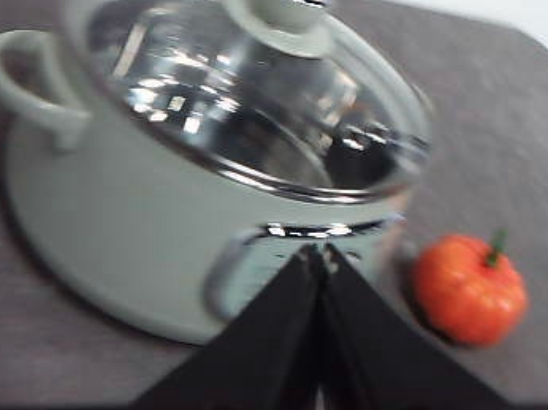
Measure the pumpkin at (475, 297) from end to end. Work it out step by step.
Actual size ≈ 8.5 cm
Endpoints: (425, 247), (510, 332)
Size in the image = √((510 − 425)² + (332 − 247)²) = 120 px
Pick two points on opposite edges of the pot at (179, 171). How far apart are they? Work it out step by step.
Actual size ≈ 26.9 cm
Endpoints: (10, 209), (385, 59)
Size in the image = √((385 − 10)² + (209 − 59)²) = 404 px
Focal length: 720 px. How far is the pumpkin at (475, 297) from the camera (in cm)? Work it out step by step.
Depth = focal length × actual size / size in the image = 720 × 8.5 / 120 = 51.0 cm
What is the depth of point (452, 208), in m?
0.678
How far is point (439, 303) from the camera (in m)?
0.517
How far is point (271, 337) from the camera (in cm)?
9.4
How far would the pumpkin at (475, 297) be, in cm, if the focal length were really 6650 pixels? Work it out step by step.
Depth = focal length × actual size / size in the image = 6650 × 8.5 / 120 = 471.0 cm
